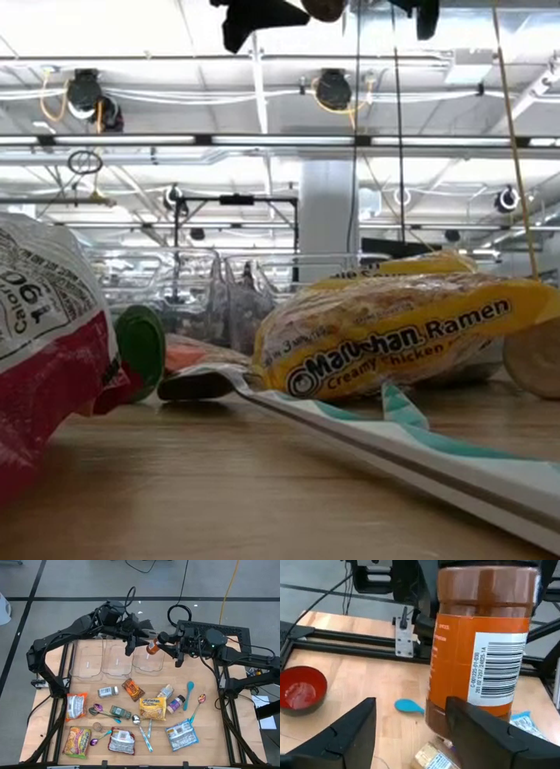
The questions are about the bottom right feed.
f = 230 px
Q: Give the distance from the end effector fingertips to the red bowl at (298, 688). Answer in metres. A rough figure will do.
A: 0.44 meters.
